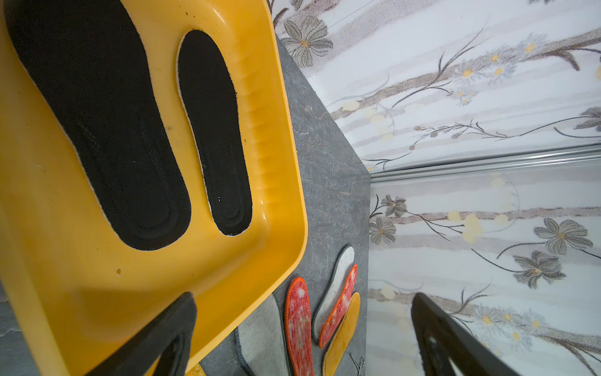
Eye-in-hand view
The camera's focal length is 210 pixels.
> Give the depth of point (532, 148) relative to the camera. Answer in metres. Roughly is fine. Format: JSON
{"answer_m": 0.66}
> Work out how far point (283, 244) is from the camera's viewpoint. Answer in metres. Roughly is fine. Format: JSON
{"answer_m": 0.30}
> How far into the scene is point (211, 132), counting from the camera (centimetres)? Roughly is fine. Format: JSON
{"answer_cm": 25}
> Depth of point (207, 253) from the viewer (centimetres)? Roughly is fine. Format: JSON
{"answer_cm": 25}
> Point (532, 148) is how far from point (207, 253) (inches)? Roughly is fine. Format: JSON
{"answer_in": 37}
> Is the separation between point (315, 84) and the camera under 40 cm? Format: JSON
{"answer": false}
